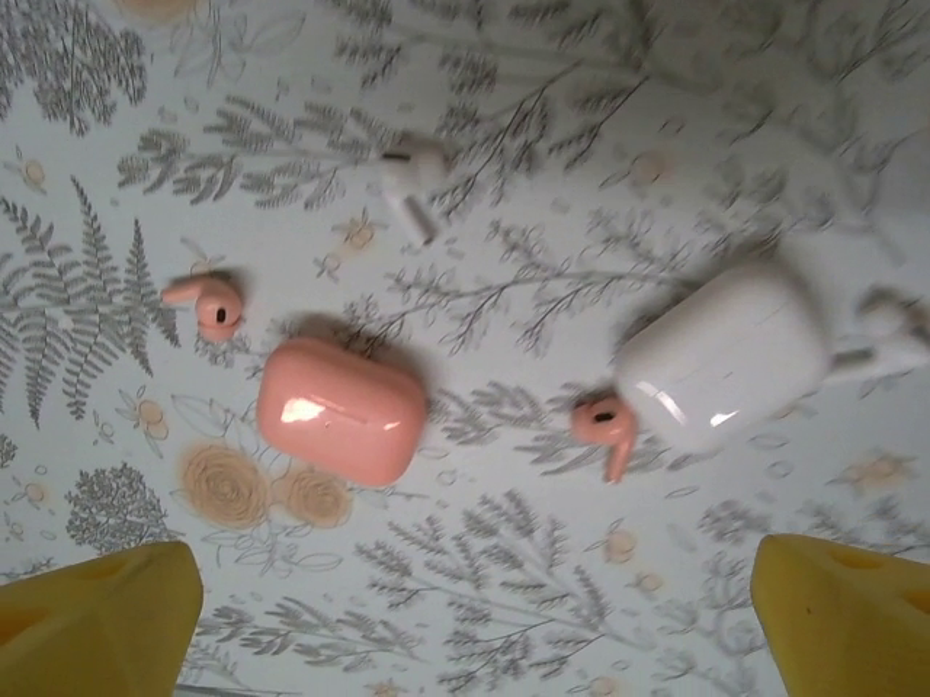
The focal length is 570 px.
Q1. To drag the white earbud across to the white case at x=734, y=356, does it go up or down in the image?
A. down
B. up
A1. A

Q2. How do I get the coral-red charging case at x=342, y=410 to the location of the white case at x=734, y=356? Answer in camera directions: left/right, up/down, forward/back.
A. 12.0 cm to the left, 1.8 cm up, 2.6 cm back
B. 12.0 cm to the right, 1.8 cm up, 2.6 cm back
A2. B

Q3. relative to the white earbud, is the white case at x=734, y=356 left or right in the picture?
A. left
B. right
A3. B

